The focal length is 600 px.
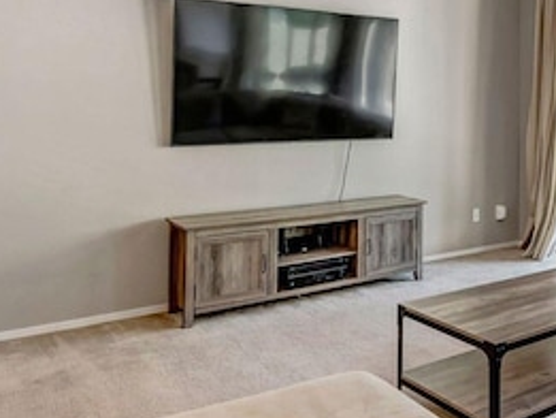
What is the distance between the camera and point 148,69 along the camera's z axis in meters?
3.97

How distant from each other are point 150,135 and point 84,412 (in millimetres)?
1693

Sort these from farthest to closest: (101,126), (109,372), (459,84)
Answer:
(459,84) > (101,126) > (109,372)

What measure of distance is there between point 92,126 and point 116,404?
1.65m

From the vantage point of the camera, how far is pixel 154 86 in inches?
157

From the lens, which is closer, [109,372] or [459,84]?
[109,372]

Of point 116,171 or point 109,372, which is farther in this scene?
point 116,171

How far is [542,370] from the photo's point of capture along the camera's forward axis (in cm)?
250

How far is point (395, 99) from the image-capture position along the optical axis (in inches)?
183

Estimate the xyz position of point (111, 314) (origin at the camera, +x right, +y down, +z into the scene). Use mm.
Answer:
(-923, 590, 4113)

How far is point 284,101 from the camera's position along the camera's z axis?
4.19 metres

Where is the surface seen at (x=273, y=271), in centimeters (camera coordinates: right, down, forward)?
(1, 38, 402)

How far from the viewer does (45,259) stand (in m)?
3.93

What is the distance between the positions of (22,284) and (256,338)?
4.39 ft

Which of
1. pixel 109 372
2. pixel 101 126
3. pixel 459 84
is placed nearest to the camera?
pixel 109 372

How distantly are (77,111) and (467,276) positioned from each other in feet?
9.38

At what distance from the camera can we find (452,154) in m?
5.05

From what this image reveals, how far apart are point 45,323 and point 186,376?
117 cm

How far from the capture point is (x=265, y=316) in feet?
12.9

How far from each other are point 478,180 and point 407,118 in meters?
0.97

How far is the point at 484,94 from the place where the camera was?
5.13m

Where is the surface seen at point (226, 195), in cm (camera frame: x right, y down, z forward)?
(-30, -11, 428)
